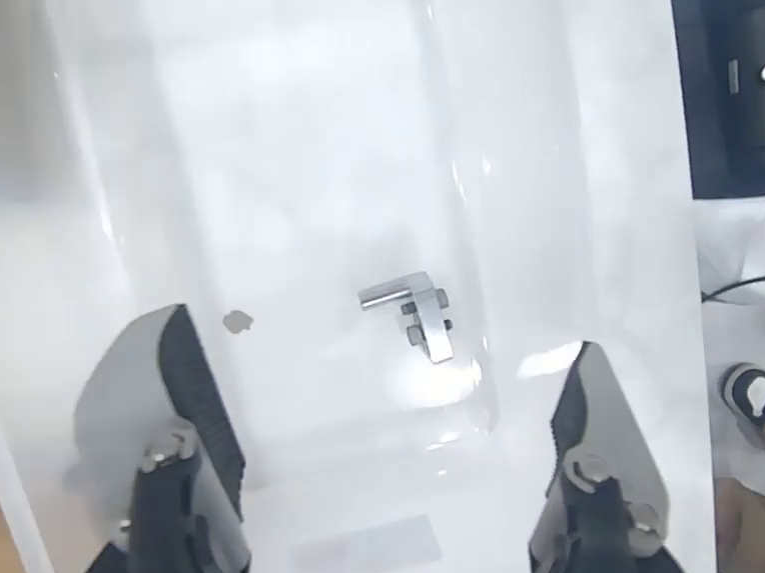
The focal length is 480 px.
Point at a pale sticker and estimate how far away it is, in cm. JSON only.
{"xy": [366, 544], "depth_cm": 26.0}
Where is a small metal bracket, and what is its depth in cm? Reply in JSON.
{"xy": [430, 312], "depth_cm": 23.1}
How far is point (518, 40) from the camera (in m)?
0.223
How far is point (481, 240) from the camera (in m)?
0.239
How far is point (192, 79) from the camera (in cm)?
21.5
